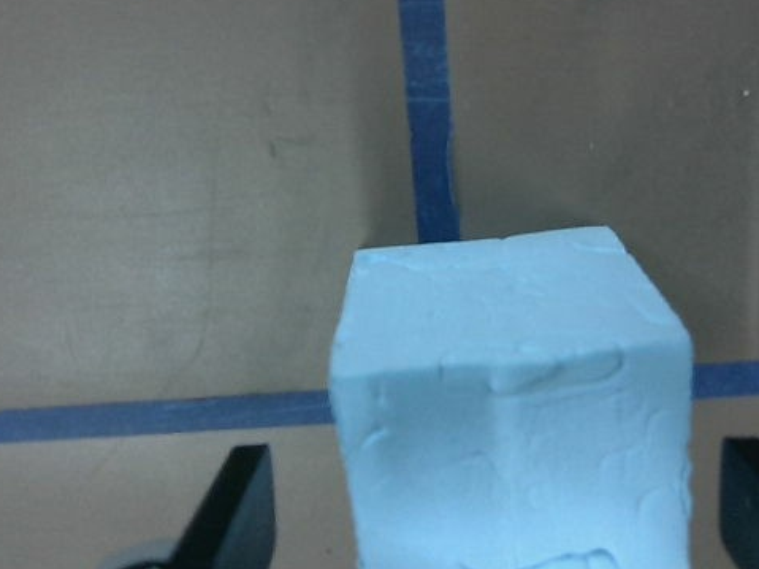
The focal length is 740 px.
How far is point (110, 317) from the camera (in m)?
0.181
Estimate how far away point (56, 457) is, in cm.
19.2
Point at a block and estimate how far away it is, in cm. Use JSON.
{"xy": [509, 374], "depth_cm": 11.9}
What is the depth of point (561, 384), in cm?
12.0
